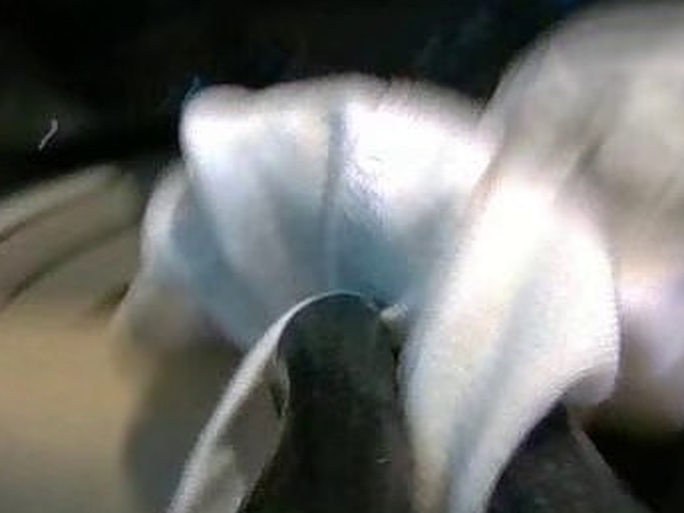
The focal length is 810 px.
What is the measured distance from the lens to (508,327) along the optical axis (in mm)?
73

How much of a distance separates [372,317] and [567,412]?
22 millimetres

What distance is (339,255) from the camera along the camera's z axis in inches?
4.19

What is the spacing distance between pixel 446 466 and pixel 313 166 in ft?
0.186

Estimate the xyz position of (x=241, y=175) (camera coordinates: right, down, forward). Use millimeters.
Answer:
(-15, -12, 121)

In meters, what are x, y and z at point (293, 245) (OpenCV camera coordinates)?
(-0.007, -0.002, 0.117)

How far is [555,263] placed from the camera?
77 millimetres

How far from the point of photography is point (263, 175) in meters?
0.118

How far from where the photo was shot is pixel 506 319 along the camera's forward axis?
0.074 metres

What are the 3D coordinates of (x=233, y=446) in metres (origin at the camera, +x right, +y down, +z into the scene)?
(-0.013, 0.023, 0.095)

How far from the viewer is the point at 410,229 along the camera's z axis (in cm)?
9.6

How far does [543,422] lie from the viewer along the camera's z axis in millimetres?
67

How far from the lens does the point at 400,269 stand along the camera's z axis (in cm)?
9.4

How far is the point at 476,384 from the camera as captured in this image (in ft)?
0.228
